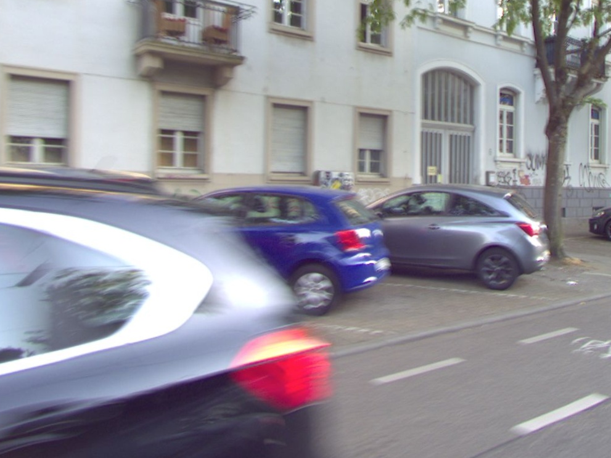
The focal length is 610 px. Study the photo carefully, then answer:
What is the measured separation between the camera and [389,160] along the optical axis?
15.1 m

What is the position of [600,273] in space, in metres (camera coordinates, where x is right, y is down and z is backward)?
(5.13, 0.75, -10.42)

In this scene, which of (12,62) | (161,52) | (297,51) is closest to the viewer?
(12,62)

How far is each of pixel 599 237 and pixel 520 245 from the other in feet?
29.7

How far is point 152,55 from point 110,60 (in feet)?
2.52

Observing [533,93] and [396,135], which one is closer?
[396,135]

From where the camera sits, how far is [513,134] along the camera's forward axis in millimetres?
18590

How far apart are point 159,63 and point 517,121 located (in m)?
11.7

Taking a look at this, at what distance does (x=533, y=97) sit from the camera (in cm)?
1853

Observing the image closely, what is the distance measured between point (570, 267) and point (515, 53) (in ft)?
30.1

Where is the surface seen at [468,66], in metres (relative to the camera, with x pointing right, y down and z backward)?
(4.58, -4.38, -16.68)

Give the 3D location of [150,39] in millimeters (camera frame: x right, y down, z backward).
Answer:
(-2899, -3428, -11499)

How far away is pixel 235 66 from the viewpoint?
11.9m

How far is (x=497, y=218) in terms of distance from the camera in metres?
8.81

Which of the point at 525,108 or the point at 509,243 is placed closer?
the point at 509,243

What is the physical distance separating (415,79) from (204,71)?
5.96m

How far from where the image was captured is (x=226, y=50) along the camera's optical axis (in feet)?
40.4

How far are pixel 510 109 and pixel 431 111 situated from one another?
2417 millimetres

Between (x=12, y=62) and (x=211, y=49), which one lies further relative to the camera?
(x=211, y=49)

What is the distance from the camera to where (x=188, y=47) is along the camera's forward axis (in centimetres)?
1216

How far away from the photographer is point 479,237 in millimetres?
8907

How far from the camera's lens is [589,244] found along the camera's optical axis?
15.0m

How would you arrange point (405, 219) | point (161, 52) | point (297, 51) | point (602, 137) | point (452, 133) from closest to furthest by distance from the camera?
point (405, 219) < point (161, 52) < point (297, 51) < point (452, 133) < point (602, 137)
